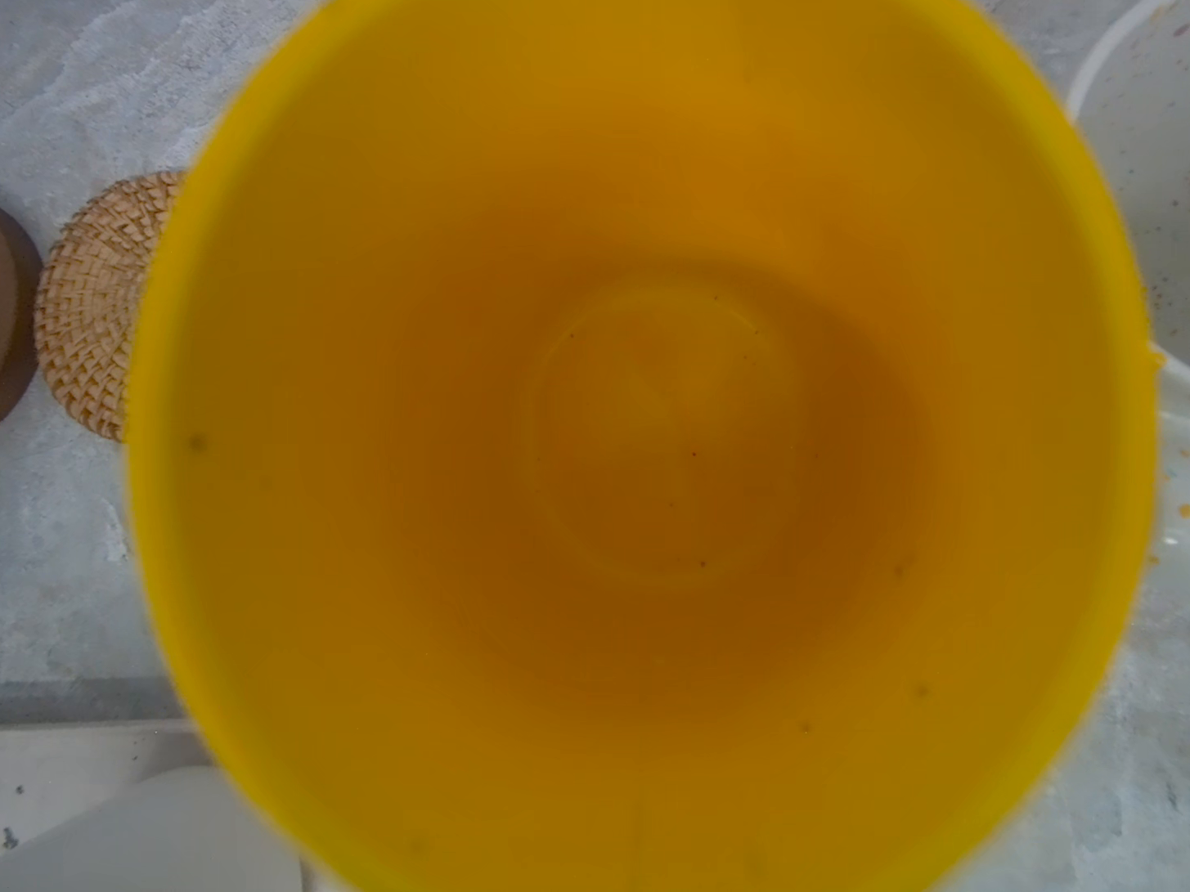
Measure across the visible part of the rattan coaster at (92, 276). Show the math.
Physical span ≈ 9.3 cm
Edge pixels: (68, 412), (122, 180)
Span in pixels = √((122 − 68)² + (412 − 180)²) = 238 px
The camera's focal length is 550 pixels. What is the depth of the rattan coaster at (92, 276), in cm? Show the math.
Depth = focal length × physical span / span in pixels = 550 × 9.3 / 238 = 21.5 cm
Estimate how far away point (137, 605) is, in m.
0.218
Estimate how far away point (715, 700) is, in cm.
8.6
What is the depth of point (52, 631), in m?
0.219
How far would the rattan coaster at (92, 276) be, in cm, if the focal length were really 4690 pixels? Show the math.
Depth = focal length × physical span / span in pixels = 4690 × 9.3 / 238 = 183.3 cm
